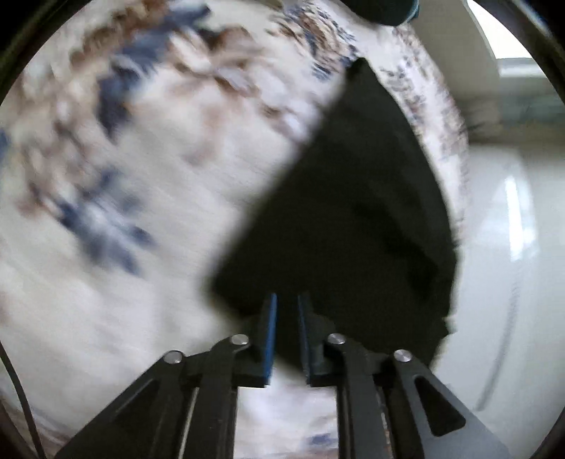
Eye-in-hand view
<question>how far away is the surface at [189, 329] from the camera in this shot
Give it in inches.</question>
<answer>5.7 in</answer>
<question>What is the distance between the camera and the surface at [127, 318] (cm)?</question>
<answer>11.4 cm</answer>
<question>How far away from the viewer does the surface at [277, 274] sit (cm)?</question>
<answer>18.5 cm</answer>
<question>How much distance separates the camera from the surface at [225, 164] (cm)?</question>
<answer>15.9 cm</answer>
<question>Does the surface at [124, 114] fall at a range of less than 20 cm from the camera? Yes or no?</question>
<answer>yes</answer>
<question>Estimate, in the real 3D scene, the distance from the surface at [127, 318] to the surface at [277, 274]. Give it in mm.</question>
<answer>127 mm</answer>
